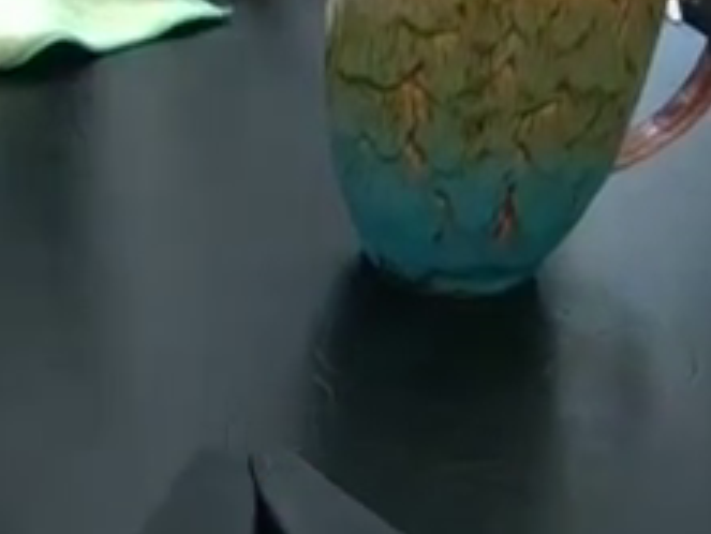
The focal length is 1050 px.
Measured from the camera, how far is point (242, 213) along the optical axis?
395mm

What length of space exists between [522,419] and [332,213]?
125 millimetres

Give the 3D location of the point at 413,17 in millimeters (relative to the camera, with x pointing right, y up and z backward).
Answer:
(14, 68, -299)

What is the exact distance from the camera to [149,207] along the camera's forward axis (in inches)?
15.54

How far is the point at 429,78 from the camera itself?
1.008 feet

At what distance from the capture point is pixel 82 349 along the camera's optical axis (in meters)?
0.32

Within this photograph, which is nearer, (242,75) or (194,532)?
(194,532)

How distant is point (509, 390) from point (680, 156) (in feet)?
0.61

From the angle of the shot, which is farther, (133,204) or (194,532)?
(133,204)

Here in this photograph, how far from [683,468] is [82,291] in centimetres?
19.0

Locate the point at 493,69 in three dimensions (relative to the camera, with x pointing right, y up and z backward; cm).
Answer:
(3.6, 5.4, -30.2)

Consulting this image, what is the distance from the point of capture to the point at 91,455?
0.28 meters

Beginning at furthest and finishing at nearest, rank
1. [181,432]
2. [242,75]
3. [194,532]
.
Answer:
[242,75]
[181,432]
[194,532]

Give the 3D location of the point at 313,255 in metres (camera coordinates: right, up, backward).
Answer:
(-0.016, 0.004, -0.375)

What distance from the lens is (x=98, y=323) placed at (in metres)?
0.33

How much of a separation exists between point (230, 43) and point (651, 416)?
31.5 cm

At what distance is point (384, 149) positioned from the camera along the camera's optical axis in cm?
32.6

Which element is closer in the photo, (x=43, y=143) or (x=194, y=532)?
(x=194, y=532)

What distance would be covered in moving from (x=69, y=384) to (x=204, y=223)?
4.12 inches

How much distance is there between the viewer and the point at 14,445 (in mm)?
276

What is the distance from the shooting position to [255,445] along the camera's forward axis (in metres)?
0.29

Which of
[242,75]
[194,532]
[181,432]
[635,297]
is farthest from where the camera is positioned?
[242,75]

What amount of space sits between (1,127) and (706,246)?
286 mm
